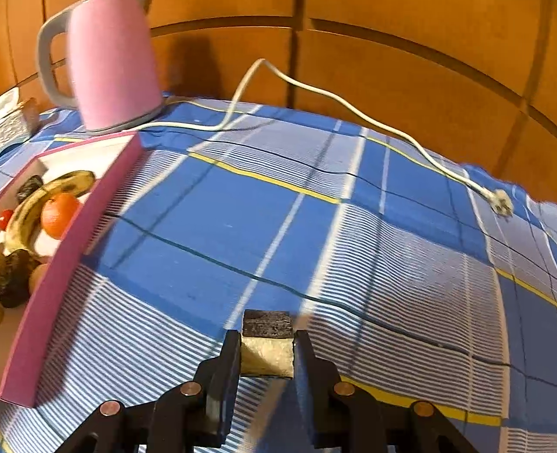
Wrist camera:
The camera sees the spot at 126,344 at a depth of 12.7 centimetres.
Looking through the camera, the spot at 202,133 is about 32.2 centimetres away.
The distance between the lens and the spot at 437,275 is 19.0 centimetres.
